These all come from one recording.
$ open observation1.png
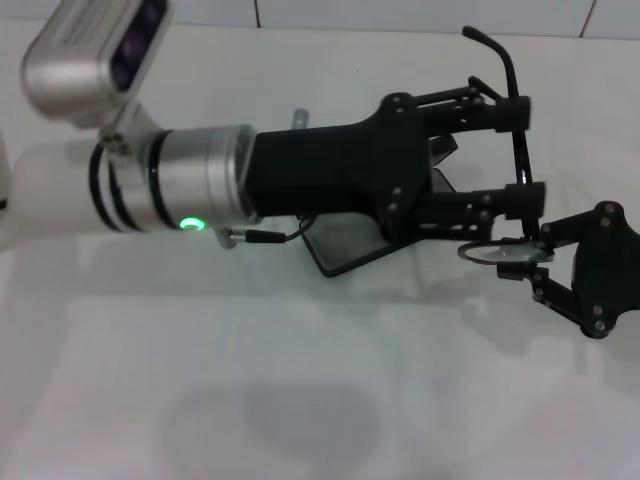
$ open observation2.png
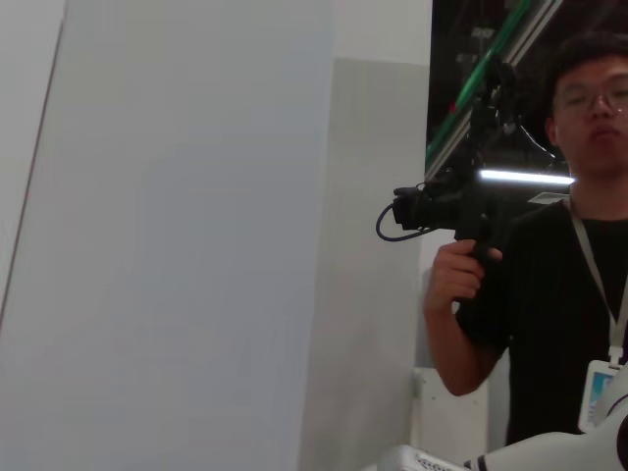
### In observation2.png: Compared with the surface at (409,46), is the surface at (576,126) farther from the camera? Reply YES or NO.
NO

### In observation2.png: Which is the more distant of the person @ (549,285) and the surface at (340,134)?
The surface at (340,134)

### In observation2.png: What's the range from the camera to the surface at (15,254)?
766 millimetres

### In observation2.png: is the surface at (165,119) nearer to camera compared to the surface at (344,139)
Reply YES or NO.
YES

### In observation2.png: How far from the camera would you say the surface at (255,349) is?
767 millimetres

